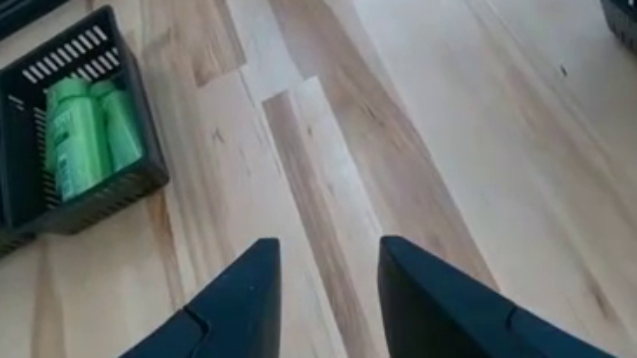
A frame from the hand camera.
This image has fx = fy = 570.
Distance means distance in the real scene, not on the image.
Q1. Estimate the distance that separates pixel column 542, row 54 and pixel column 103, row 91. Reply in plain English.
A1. The distance is about 31.0 cm.

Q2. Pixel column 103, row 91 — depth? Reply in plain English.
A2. I'd say 42.1 cm.

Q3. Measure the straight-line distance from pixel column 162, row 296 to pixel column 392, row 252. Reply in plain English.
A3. Just about 29.6 cm.

